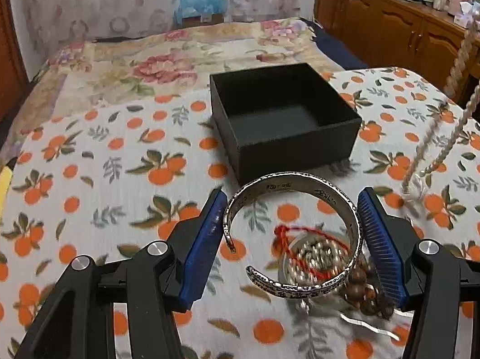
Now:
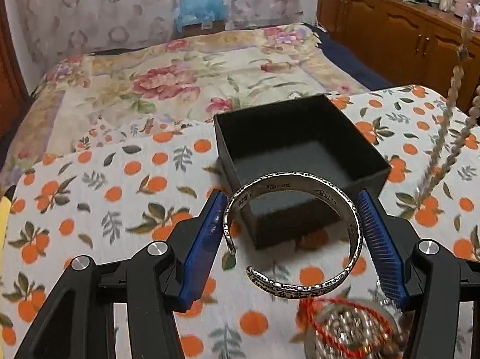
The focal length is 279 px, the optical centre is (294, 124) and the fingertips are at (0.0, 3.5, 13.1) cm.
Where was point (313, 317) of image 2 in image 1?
[286, 245]
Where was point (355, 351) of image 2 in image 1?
[324, 273]
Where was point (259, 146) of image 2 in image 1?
[249, 106]
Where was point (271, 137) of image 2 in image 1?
[260, 99]
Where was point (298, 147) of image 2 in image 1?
[283, 109]
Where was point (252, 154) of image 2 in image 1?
[244, 112]
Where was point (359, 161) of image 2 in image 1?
[333, 116]
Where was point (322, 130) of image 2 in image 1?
[305, 95]
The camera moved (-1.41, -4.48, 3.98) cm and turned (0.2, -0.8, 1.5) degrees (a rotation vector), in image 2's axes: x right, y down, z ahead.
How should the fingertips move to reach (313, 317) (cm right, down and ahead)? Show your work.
Match in image 1: (286, 245)
Lens distortion: too large to triangulate
Depth by eye ≈ 17.0 cm
Right of the camera ≈ 1.4 cm
Down from the camera ≈ 14.4 cm
From the fingertips = (right, down, depth) − fingertips = (1.4, 14.4, 17.0) − (0.0, 3.5, 13.1) = (1.4, 10.9, 3.9) cm
Between the fingers? no
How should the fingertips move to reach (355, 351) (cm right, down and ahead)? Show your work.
Match in image 1: (324, 273)
Lens distortion: too large to triangulate
Depth by eye ≈ 13.6 cm
Right of the camera ≈ 4.1 cm
Down from the camera ≈ 15.1 cm
From the fingertips = (right, down, depth) − fingertips = (4.1, 15.1, 13.6) − (0.0, 3.5, 13.1) = (4.1, 11.6, 0.5) cm
Between the fingers? no
